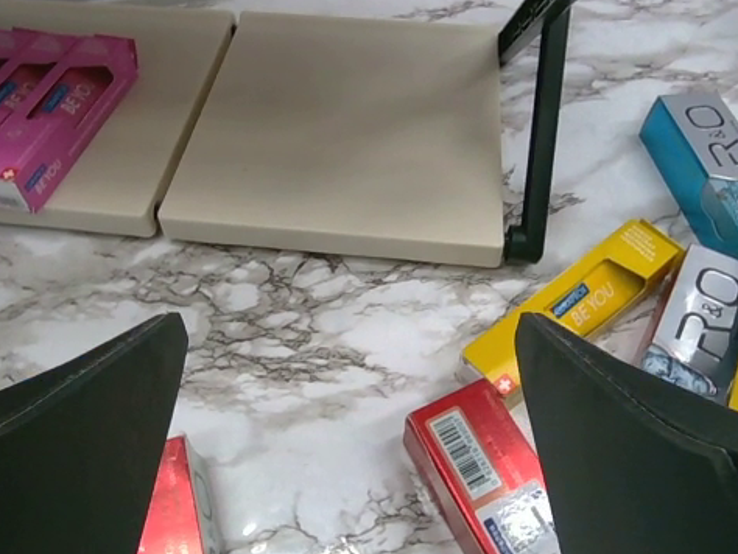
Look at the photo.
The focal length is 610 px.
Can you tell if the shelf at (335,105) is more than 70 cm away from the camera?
no
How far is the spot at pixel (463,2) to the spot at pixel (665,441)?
The Euclidean distance from the spot at pixel (463,2) to the spot at pixel (665,441) measures 59.4 cm.
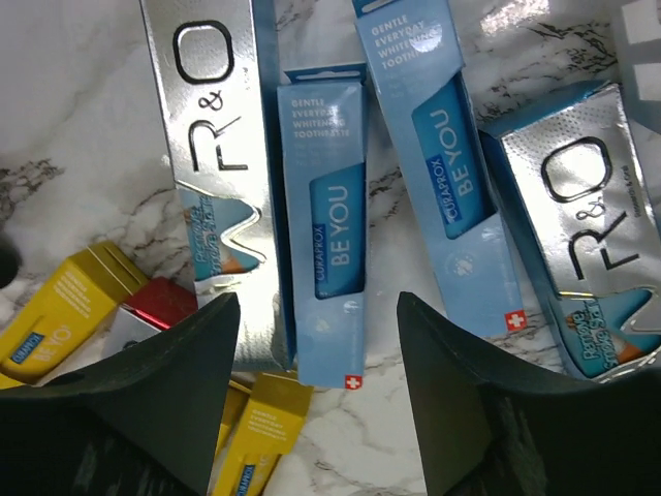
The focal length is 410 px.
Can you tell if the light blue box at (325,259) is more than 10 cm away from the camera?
yes
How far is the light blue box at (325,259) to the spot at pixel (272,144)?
The Euclidean distance from the light blue box at (325,259) to the spot at pixel (272,144) measures 6.3 cm.
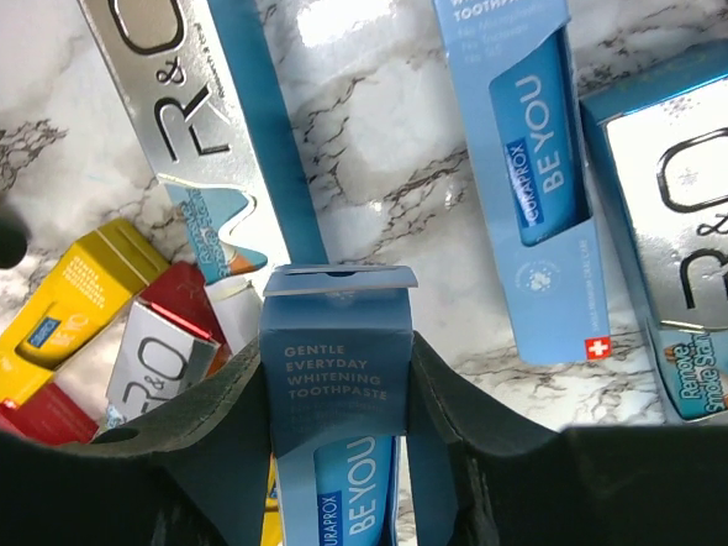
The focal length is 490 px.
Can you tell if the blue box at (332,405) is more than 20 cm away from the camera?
no
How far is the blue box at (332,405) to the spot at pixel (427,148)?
The Euclidean distance from the blue box at (332,405) to the spot at pixel (427,148) measures 12.0 cm.
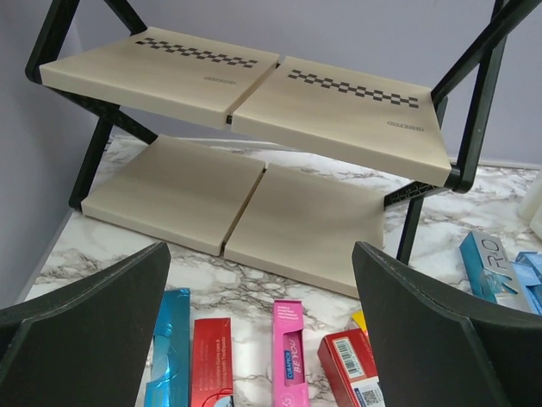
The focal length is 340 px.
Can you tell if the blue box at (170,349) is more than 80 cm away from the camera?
no
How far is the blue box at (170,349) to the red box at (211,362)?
The Euclidean distance from the blue box at (170,349) to the red box at (211,362) measures 4.5 cm.
